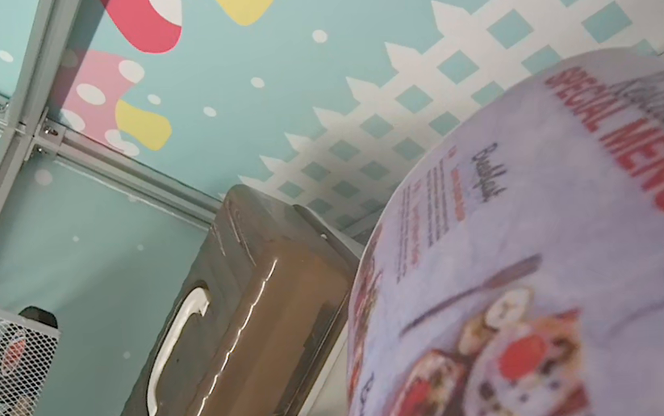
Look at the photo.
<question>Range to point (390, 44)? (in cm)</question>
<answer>54.5</answer>
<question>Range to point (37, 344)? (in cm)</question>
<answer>50.7</answer>
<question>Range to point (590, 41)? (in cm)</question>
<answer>50.8</answer>
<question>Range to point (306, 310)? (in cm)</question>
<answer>44.3</answer>
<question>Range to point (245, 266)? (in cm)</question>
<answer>45.4</answer>
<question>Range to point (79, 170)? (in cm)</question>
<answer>73.2</answer>
